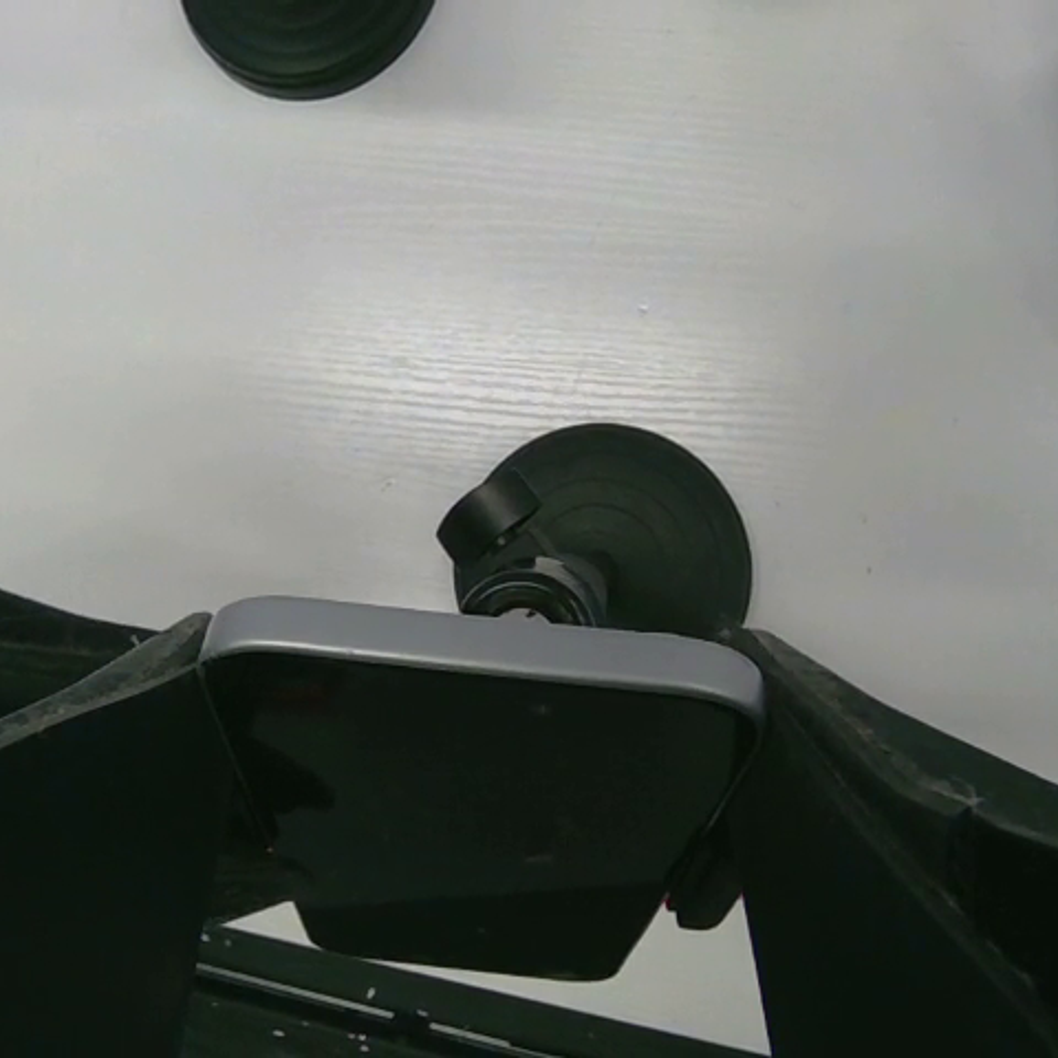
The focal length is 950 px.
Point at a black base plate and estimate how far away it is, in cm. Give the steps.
Location: (305, 49)
Endpoints: (206, 49), (404, 49)
Span in the image = 404 − 206 = 198 px
Real span ≈ 8.3 cm
Distance from the camera = focal length × real span ÷ span in the image = 950 × 8.3 ÷ 198 = 39.8 cm
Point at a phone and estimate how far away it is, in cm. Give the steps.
Location: (492, 761)
Endpoints: (237, 764), (715, 818)
Span in the image = √((715 − 237)² + (818 − 764)²) = 481 px
Real span ≈ 6.3 cm
Distance from the camera = focal length × real span ÷ span in the image = 950 × 6.3 ÷ 481 = 12.4 cm
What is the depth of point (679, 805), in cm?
12.1
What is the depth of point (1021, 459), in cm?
34.2
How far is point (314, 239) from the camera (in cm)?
39.3
